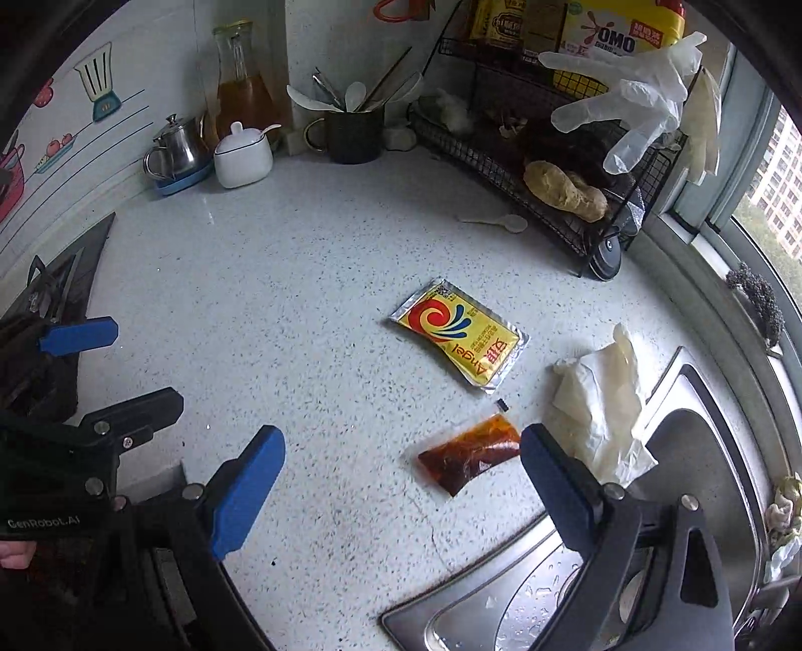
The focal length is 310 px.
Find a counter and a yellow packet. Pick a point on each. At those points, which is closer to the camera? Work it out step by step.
Counter: at (321, 281), depth: about 25.8 cm
Yellow packet: at (459, 333), depth: about 22.7 cm
Depths: 22.7 < 25.8
Closer: yellow packet
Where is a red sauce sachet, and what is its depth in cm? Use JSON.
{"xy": [469, 453], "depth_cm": 17.9}
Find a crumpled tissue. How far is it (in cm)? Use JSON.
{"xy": [597, 401], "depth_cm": 17.2}
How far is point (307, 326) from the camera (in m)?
0.232
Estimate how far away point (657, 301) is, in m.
0.281
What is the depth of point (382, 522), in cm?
16.0
